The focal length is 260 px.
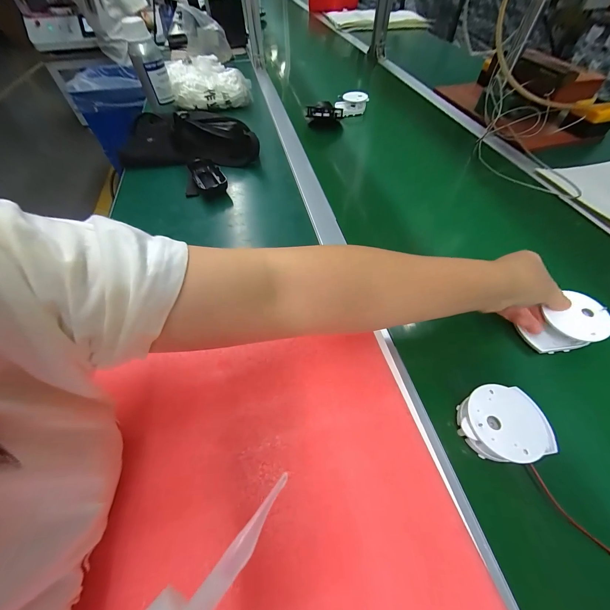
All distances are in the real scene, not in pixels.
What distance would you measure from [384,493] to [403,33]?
1.730 metres

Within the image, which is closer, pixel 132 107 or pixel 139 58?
pixel 139 58

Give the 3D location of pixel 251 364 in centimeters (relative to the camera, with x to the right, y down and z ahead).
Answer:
(-5.8, 6.5, 29.0)

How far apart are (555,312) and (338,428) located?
27.5 cm

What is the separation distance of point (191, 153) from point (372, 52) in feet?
3.100

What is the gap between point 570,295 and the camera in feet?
0.978

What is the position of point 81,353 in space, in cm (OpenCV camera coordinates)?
(-13.1, 2.8, 15.5)

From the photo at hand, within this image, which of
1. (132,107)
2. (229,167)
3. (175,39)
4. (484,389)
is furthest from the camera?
(132,107)

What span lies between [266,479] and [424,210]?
964 mm

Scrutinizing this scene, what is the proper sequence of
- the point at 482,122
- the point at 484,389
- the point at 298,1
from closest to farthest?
1. the point at 484,389
2. the point at 482,122
3. the point at 298,1

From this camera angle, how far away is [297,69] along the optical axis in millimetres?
992

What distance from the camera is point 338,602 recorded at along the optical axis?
0.183 m

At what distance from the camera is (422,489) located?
214mm

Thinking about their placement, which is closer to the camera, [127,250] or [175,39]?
[127,250]

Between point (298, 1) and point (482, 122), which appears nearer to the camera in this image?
point (482, 122)

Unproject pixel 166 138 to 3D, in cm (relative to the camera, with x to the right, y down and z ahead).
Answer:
(-30.1, -36.1, 57.3)

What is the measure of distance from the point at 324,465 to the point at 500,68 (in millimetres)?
869

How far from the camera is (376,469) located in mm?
223

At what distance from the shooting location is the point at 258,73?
981 millimetres

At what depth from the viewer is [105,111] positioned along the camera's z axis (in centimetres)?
143.2

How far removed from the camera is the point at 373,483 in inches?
8.63

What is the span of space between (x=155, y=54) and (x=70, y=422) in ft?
2.915

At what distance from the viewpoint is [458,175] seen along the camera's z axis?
0.779 metres
